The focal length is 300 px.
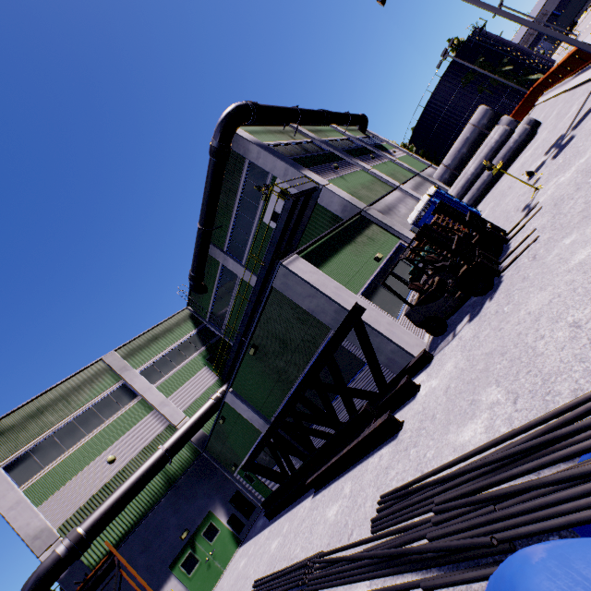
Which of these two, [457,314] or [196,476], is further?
[196,476]

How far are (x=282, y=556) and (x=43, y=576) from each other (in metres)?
12.2

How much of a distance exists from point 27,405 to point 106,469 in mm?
6361

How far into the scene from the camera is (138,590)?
42.6 feet

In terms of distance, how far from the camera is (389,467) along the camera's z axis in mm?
5926

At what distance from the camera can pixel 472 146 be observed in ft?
73.6

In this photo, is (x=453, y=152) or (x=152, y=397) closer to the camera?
(x=152, y=397)

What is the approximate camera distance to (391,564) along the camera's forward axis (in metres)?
3.85

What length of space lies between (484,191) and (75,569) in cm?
2973

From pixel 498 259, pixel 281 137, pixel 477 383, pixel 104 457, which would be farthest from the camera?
pixel 281 137

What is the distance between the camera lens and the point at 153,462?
16906 millimetres

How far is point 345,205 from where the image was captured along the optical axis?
1568 cm

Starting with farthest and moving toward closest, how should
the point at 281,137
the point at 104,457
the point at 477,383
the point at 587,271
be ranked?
the point at 281,137, the point at 104,457, the point at 477,383, the point at 587,271

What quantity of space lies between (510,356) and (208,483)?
19.5 metres

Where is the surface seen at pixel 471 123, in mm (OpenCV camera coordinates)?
(13181, -12904, 22141)

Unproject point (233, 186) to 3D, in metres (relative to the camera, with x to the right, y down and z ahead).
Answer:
(-4.01, -7.05, 19.03)

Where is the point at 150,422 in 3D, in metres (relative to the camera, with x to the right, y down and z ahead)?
(-9.65, 8.43, 19.61)

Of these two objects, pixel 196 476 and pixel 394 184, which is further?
pixel 394 184

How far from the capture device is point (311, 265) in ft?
32.3

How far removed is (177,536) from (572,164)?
23029 millimetres

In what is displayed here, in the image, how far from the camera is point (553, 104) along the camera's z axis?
17.5 m

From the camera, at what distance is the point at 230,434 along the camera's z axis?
16672 millimetres

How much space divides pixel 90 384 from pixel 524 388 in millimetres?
23813
